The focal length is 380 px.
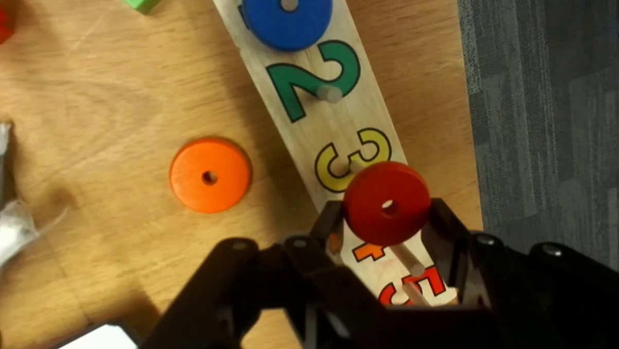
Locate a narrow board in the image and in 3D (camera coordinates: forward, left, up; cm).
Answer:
(333,120), at (18.3, -1.2, 2.6)

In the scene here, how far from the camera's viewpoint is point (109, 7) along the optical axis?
0.163 metres

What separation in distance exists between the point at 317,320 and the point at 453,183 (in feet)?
0.483

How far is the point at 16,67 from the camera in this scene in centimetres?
16.2

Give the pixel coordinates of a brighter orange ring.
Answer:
(195, 173)

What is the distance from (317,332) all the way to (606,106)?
5.114 ft

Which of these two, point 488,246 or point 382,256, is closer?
point 488,246

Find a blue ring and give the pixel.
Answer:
(266,19)

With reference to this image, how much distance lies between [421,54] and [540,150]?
127.8cm

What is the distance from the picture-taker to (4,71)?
0.530 feet

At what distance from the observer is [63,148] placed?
0.570 ft

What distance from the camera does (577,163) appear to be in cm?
130.0

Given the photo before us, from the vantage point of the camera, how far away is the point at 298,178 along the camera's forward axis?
200 mm

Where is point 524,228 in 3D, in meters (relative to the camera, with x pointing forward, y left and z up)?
(1.326, -0.762, -0.192)

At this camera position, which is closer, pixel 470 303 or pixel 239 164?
pixel 470 303

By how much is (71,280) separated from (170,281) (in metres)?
0.047

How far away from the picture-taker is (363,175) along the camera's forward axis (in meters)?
0.154

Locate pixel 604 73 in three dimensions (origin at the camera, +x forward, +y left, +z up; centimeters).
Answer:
(122.7, -97.3, 33.1)

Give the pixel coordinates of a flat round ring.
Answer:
[367, 198]

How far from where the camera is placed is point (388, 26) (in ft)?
0.617

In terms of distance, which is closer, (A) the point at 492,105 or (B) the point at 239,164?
(B) the point at 239,164
